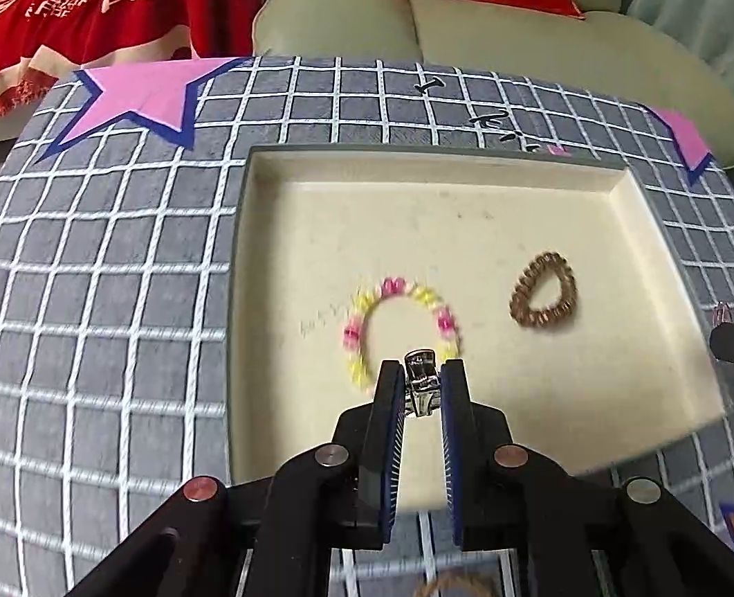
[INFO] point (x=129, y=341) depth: 22 cm.
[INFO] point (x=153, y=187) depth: 27 cm.
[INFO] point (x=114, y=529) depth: 17 cm.
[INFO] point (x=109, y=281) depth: 24 cm.
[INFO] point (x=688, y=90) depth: 58 cm.
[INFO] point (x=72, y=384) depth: 20 cm.
